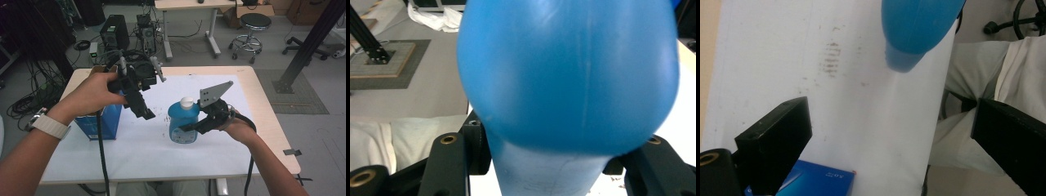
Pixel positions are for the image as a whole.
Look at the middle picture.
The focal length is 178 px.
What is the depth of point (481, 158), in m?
0.08
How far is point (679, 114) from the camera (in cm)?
33.7
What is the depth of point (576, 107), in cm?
4.5
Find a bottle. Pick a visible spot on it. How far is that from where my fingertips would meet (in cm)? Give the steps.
Where the fingertips would meet: at (536, 108), depth ≈ 11.2 cm
Bottle: at (566, 73), depth ≈ 4.4 cm
Ahead = object depth - fingertip depth = 4.4 - 11.2 = -6.8 cm
Right of the fingertips ≈ 0.2 cm
Down from the fingertips ≈ -1.2 cm
Distance = sqrt(ahead^2 + right^2 + down^2) = sqrt((-6.8)^2 + 0.2^2 + (-1.2)^2) = 6.9 cm
